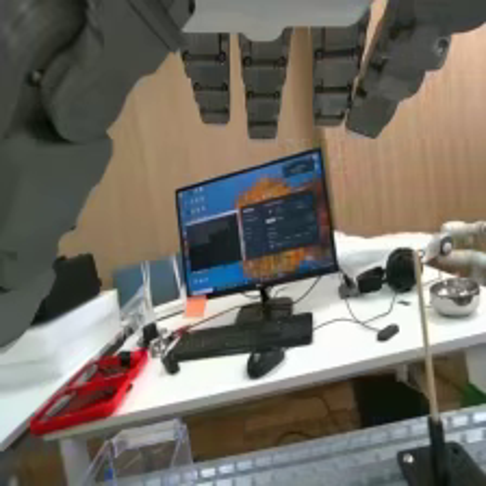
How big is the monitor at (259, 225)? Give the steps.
True size: about 53.2 cm
Endpoints: (180, 242), (329, 210)
Size in the image = sqrt((329 - 180)^2 + (242 - 210)^2) = 152 px
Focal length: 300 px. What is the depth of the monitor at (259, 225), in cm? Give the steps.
Distance from the camera = focal length * true size / size in the image = 300 * 53.2 / 152 = 105.0 cm
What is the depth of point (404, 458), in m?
0.318
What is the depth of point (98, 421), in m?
0.687
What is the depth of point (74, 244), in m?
2.851
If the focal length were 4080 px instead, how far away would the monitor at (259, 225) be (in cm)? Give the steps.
Distance from the camera = focal length * true size / size in the image = 4080 * 53.2 / 152 = 1428.0 cm
